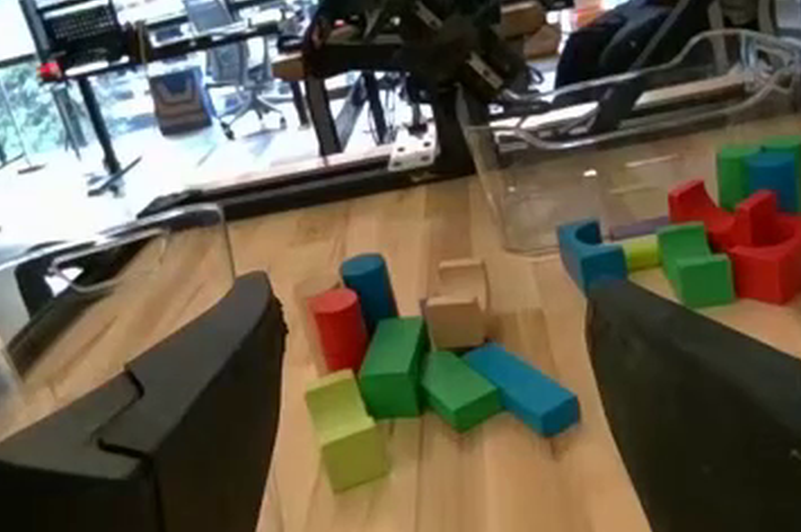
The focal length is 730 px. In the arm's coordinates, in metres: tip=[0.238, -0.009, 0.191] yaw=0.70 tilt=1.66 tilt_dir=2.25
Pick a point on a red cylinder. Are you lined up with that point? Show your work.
Red cylinder: at (332, 305)
Where the gripper would land if lowered vertically: below the picture
Offset right in the picture ≈ -0.059 m
Offset up in the picture ≈ 0.297 m
Picture right, in the arm's axes = (cos(yaw), sin(yaw)) = (cos(0.70), sin(0.70)) = (0.765, 0.644)
Picture up, in the arm's axes = (-sin(yaw), cos(yaw)) = (-0.644, 0.765)
Move = offset right · picture right + offset up · picture up = -0.059 · (0.765, 0.644) + 0.297 · (-0.644, 0.765) = (-0.236, 0.189) m
Target = tip + move = (0.238, -0.009) + (-0.236, 0.189) = (0.002, 0.180) m
Distance to move = √((-0.236)² + 0.189²) = 0.302 m
Lined up (within 0.02 m)? 0.302 ≥ 0.02, so no
